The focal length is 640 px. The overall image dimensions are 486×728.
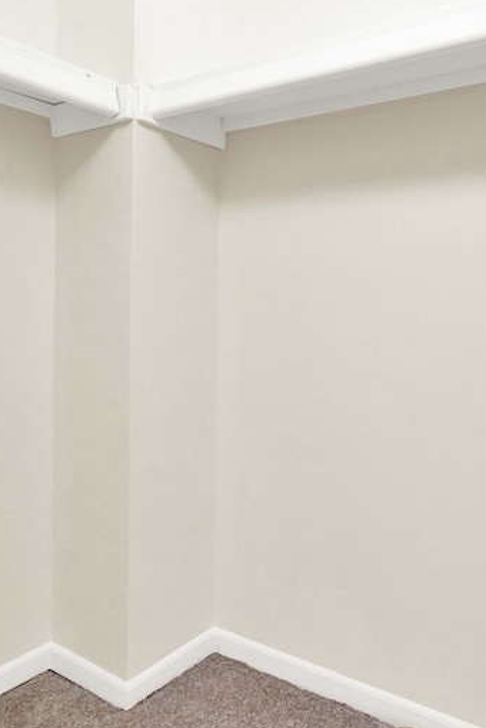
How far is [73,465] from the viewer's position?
2231mm

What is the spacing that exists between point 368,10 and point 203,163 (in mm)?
720

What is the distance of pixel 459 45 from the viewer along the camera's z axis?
55.2 inches

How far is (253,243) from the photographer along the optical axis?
7.18 ft

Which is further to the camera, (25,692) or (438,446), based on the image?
(25,692)

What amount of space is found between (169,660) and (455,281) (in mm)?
1536

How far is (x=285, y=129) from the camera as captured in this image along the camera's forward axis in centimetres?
207

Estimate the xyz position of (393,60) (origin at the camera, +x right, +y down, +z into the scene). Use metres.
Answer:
(0.37, -0.75, 1.51)

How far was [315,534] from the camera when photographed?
2117 mm

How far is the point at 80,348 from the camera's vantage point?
2.16 m

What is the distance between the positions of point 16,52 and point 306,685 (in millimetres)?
2092

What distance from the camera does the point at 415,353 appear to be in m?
1.84

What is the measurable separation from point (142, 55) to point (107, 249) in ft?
2.01

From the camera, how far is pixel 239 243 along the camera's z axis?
87.6 inches

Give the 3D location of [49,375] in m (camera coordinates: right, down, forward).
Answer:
(-0.65, 0.03, 2.27)

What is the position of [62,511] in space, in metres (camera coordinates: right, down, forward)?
(-0.60, 0.49, 2.29)

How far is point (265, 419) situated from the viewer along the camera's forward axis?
2.21m

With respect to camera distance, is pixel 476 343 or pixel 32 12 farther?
pixel 32 12

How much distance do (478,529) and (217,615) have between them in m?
1.08

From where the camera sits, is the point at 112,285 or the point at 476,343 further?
the point at 112,285

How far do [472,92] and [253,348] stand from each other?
41.6 inches
